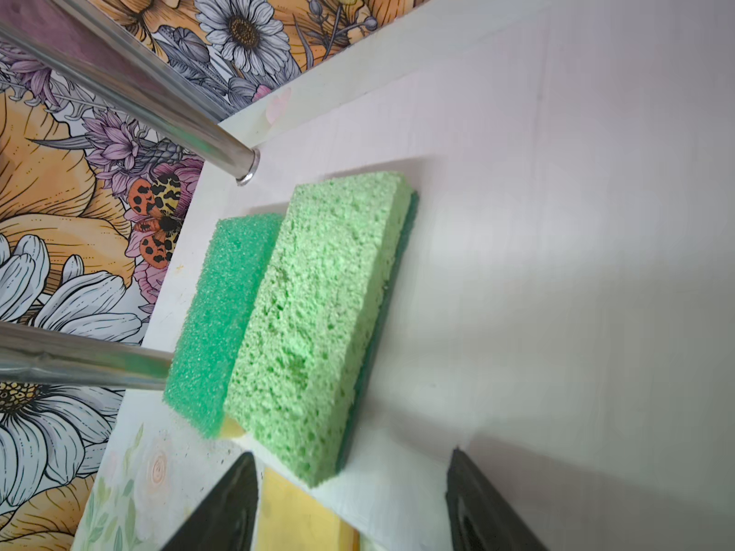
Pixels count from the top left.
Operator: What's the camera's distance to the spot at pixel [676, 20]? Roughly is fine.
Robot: Roughly 10 centimetres.
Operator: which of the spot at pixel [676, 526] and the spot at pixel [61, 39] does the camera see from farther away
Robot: the spot at pixel [61, 39]
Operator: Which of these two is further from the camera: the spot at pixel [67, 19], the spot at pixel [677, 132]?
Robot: The spot at pixel [67, 19] lies farther out.
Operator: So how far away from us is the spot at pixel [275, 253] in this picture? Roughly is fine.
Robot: I'd estimate 16 centimetres.
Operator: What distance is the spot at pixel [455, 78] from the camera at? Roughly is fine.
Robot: The depth is 15 centimetres.
